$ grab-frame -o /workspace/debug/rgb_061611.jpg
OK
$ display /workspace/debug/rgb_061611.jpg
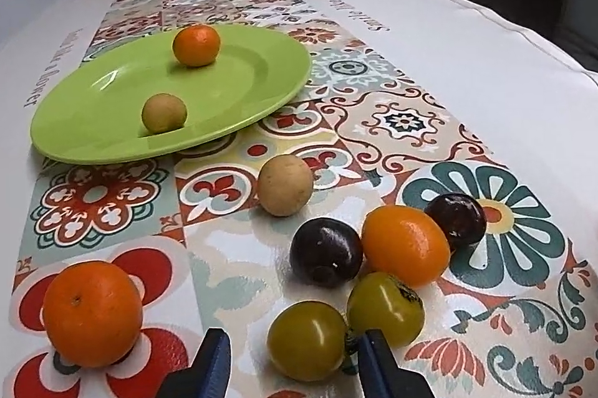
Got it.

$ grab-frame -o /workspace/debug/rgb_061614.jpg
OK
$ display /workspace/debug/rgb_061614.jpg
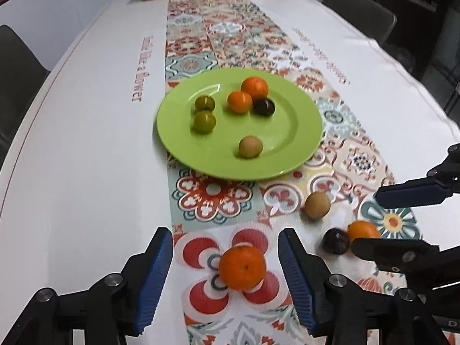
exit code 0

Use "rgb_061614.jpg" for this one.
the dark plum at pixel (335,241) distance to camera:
21.4 centimeters.
